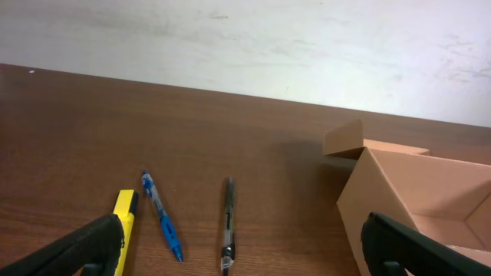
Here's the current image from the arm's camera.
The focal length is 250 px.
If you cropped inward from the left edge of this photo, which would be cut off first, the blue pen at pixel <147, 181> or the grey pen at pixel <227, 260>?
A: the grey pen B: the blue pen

B

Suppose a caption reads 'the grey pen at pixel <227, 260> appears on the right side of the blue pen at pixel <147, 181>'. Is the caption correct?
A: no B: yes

B

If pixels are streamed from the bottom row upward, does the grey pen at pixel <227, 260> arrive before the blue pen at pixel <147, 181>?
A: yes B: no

A

